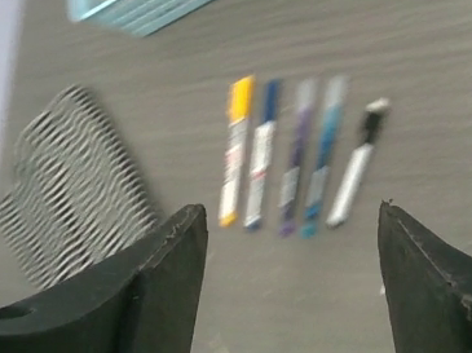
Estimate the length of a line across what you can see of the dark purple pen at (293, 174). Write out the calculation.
Real size: about 14.4 cm
Opposite edges: (283, 236), (309, 79)
Size in pixels = sqrt((309 - 283)^2 + (236 - 79)^2) = 159 px
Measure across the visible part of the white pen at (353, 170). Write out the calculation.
Real size: about 11.6 cm
Opposite edges: (332, 228), (381, 98)
Size in pixels = sqrt((381 - 332)^2 + (228 - 98)^2) = 139 px
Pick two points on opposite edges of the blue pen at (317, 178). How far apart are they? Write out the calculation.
Real size: about 14.4 cm
Opposite edges: (306, 237), (339, 76)
Size in pixels = sqrt((339 - 306)^2 + (237 - 76)^2) = 164 px
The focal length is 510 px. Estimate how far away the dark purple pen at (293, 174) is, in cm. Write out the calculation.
Distance from the camera = focal length * real size / size in pixels = 510 * 14.4 / 159 = 46.2 cm
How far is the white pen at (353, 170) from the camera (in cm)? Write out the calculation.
Distance from the camera = focal length * real size / size in pixels = 510 * 11.6 / 139 = 42.6 cm
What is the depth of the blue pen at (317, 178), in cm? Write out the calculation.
Distance from the camera = focal length * real size / size in pixels = 510 * 14.4 / 164 = 44.8 cm
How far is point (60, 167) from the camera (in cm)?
60.8
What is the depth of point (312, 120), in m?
0.459
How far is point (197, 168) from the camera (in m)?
0.520
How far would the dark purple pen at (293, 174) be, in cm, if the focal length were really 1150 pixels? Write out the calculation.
Distance from the camera = focal length * real size / size in pixels = 1150 * 14.4 / 159 = 104.2 cm
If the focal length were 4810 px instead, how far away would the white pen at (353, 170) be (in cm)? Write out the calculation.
Distance from the camera = focal length * real size / size in pixels = 4810 * 11.6 / 139 = 401.4 cm
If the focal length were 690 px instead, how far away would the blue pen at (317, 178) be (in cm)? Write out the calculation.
Distance from the camera = focal length * real size / size in pixels = 690 * 14.4 / 164 = 60.6 cm
